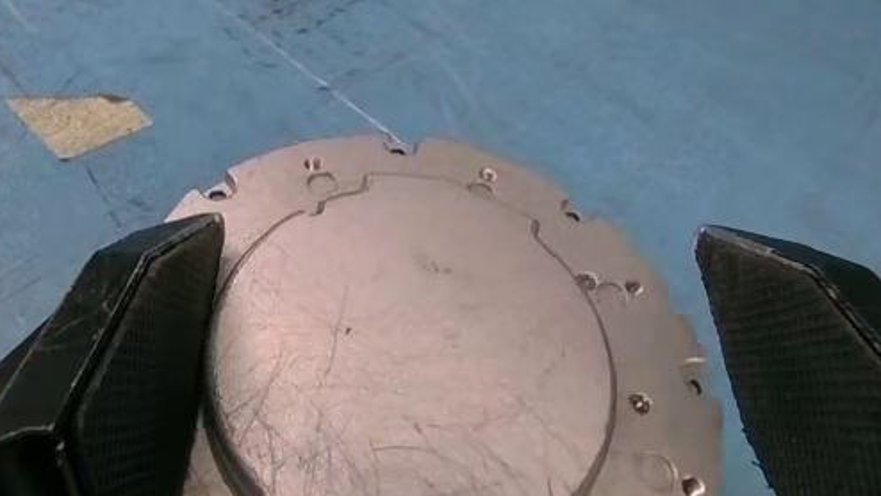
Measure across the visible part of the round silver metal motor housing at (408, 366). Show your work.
Real span: about 6.3 cm
Edges: (207, 366), (701, 368)
Span in pixels = sqrt((701 - 207)^2 + (368 - 366)^2) = 494 px
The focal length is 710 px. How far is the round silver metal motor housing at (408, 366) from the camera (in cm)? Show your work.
Distance from the camera = focal length * real span / span in pixels = 710 * 6.3 / 494 = 9.1 cm
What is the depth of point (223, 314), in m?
0.091
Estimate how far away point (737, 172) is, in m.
0.195
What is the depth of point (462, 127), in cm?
19.4
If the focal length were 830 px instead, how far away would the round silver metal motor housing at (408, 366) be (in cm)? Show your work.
Distance from the camera = focal length * real span / span in pixels = 830 * 6.3 / 494 = 10.6 cm
